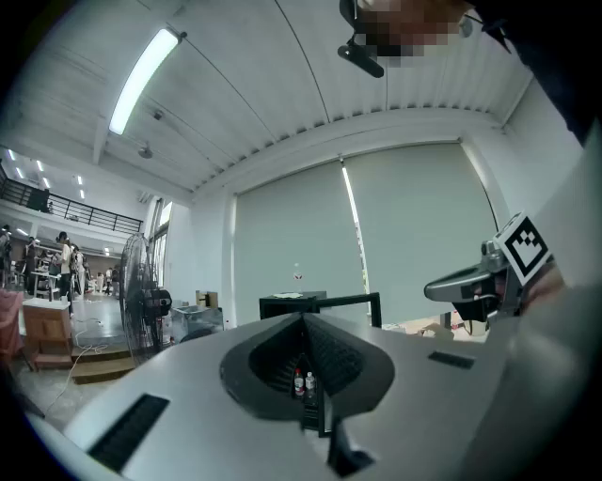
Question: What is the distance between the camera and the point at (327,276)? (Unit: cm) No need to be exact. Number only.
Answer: 153

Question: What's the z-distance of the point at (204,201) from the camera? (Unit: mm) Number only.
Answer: 2534

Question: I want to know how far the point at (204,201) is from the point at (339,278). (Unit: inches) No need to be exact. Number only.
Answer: 113

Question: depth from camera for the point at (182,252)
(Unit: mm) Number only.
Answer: 2511

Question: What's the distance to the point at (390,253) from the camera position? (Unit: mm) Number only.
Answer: 1325

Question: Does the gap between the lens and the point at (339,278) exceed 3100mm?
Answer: no

